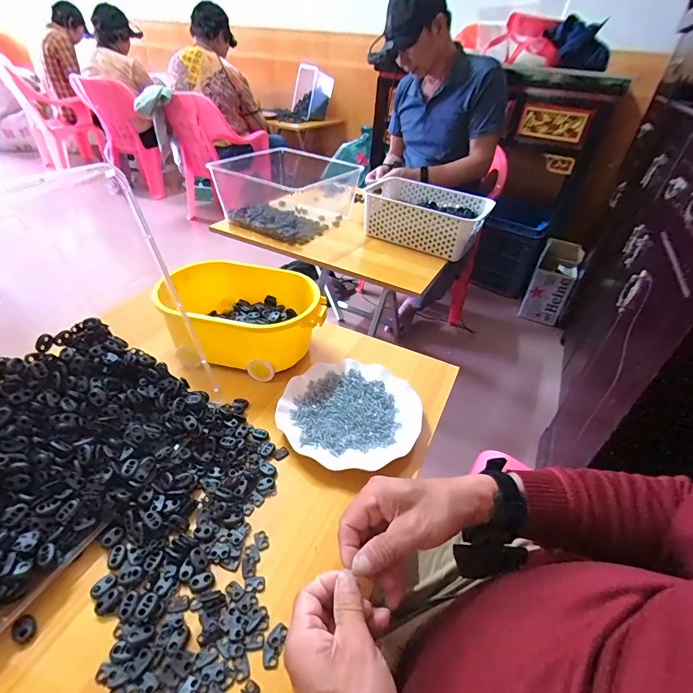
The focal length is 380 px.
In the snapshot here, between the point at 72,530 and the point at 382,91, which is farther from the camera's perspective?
the point at 382,91

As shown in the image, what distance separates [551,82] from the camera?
1.398m

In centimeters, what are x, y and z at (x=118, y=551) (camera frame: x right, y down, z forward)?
(-21.8, 19.6, 36.5)

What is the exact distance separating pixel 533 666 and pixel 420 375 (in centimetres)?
43.4

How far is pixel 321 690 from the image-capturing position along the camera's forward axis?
0.239 meters

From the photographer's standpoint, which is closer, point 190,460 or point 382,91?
point 190,460

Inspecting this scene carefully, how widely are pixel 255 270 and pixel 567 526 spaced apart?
1.736ft

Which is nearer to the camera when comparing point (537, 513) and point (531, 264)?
point (537, 513)

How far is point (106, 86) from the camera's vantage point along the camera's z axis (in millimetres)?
2162

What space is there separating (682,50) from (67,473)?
1932 millimetres

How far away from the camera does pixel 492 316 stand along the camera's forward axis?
178.2 cm

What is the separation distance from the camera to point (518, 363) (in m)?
1.549

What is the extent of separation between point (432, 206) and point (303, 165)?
16.72 inches

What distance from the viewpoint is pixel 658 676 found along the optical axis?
0.690 ft

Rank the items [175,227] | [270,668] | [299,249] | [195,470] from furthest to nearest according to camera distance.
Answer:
[175,227] > [299,249] > [195,470] > [270,668]

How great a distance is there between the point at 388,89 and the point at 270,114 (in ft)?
4.356

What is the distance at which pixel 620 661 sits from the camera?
228 millimetres

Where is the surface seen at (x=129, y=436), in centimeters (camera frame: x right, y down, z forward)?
(-24.1, 10.0, 42.2)

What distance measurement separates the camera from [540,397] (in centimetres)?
141.7

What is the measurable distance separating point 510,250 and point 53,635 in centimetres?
187.6

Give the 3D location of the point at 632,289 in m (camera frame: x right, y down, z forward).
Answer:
(0.557, -0.111, 0.739)

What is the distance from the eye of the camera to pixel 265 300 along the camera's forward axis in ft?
2.119

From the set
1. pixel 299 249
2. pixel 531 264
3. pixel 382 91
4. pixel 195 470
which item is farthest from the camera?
pixel 531 264
